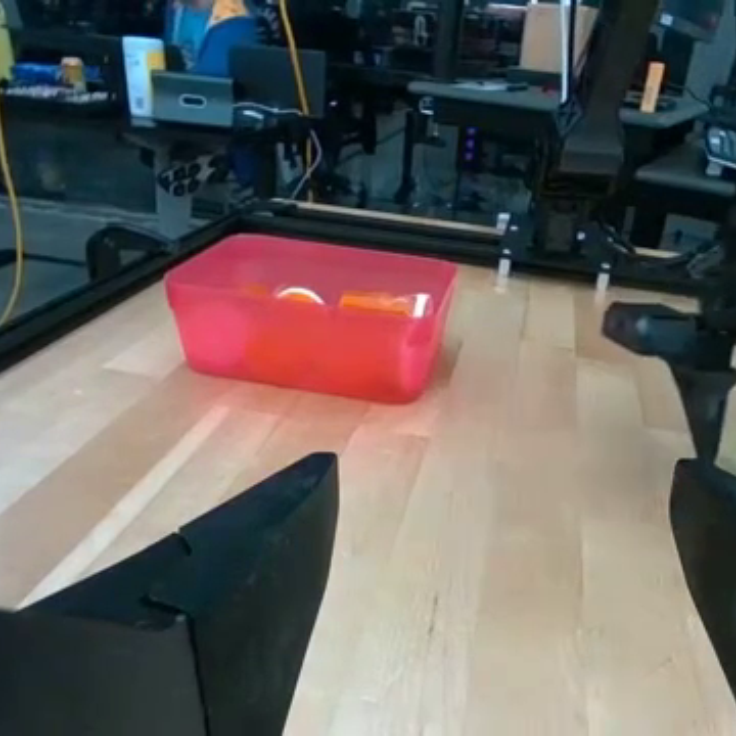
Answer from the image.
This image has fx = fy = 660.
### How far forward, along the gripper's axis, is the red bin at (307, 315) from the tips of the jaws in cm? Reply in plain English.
Measured along the approach axis, the fingertips are short of the red bin by 30.6 cm.

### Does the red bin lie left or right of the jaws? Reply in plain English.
To grasp the red bin, the jaws have to slide left.

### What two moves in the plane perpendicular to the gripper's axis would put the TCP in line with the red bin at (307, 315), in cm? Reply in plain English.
To line the gripper up with the red bin at (307, 315) in its own frame, it should move 9.9 cm left and 5.2 cm down.

